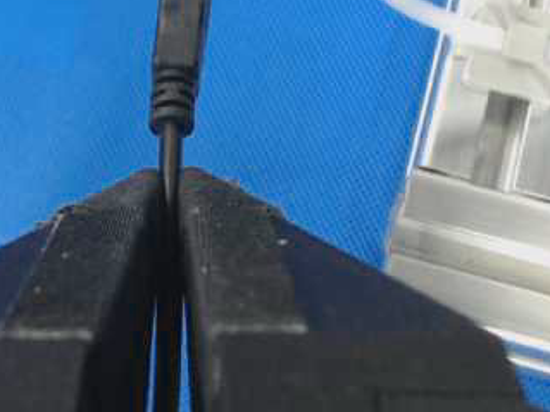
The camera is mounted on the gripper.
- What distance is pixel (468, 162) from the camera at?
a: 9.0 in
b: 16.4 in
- a
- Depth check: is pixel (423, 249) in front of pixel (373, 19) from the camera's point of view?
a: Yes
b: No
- a
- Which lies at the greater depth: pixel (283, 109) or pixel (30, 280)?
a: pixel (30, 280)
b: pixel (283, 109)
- b
